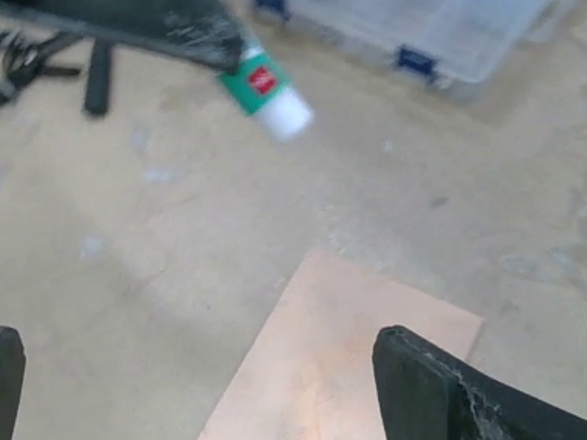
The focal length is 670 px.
I'm curious how long the green glue stick is. Answer in inches. Answer in JSON. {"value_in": 1.3}
Find the distance between the small white cap seen at (286, 114) and the camera. Answer in inches. Answer in JSON. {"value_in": 9.3}
